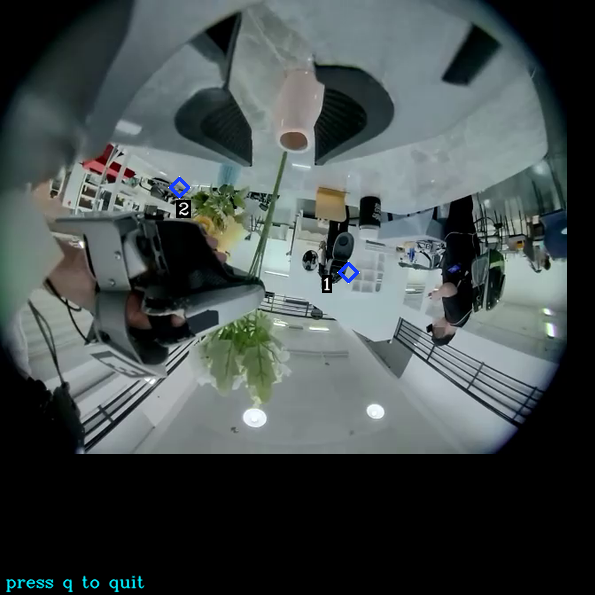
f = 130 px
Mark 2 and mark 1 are 13.6 ft apart.
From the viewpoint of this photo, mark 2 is 5.8 ft away.
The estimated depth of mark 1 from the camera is 10.8 ft.
